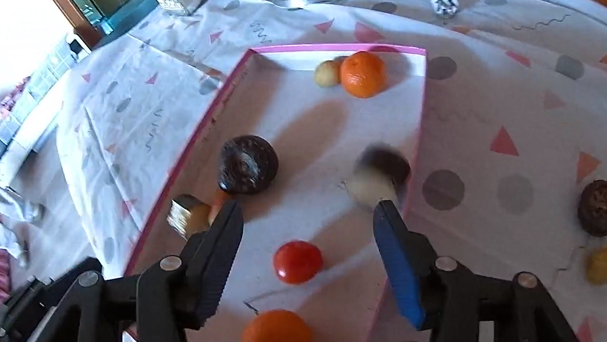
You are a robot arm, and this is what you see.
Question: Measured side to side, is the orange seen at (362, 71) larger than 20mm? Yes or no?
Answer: Yes

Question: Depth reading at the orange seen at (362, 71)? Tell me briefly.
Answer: The distance between the lens and the orange seen at (362, 71) is 231mm.

